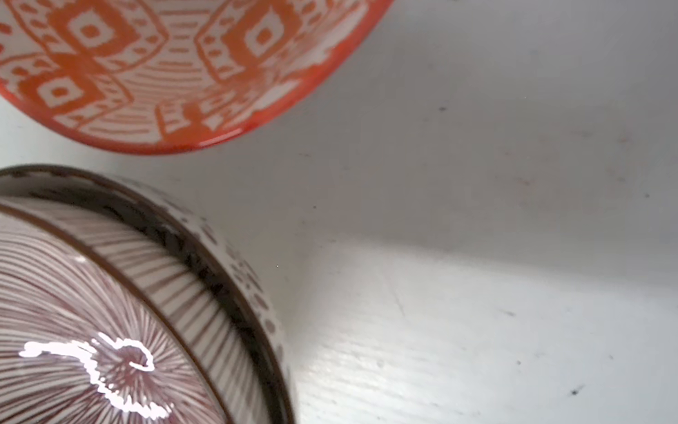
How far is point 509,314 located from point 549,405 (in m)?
0.028

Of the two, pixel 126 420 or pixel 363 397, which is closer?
pixel 126 420

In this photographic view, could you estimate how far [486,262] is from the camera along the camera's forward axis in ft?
0.461

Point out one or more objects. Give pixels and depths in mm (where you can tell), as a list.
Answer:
- white patterned bowl [238, 273]
- mauve lined bowl [17, 387]: 120 mm

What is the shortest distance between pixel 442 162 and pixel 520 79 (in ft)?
0.086

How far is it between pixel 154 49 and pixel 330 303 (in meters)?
0.087

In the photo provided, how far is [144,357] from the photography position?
0.134 metres

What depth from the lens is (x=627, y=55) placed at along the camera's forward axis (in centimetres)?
12.7

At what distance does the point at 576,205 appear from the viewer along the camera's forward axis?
0.135 meters

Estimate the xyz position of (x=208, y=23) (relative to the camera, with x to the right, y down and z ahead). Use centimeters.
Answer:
(-3.6, -4.7, 12.2)

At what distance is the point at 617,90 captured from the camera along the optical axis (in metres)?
0.129

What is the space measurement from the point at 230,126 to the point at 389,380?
100 millimetres

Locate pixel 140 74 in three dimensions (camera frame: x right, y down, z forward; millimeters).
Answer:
(-50, -32, 110)

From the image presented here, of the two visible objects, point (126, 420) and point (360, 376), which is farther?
point (360, 376)

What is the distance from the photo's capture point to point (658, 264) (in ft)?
0.446

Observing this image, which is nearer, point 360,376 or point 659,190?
point 659,190

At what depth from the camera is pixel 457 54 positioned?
0.427 feet

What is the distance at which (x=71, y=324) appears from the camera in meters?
0.125
